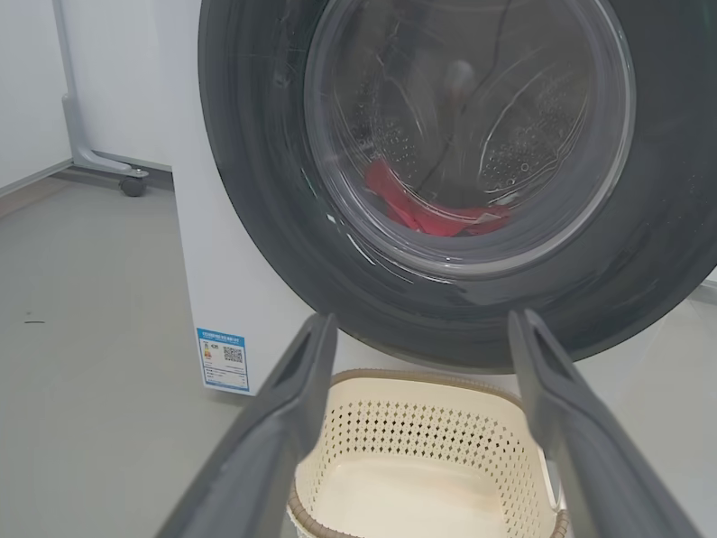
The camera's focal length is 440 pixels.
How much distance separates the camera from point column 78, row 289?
71.7 cm
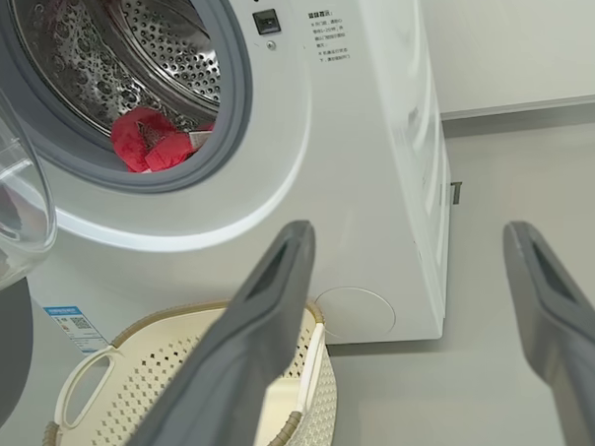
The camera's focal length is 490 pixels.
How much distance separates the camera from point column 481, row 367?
53.3 cm
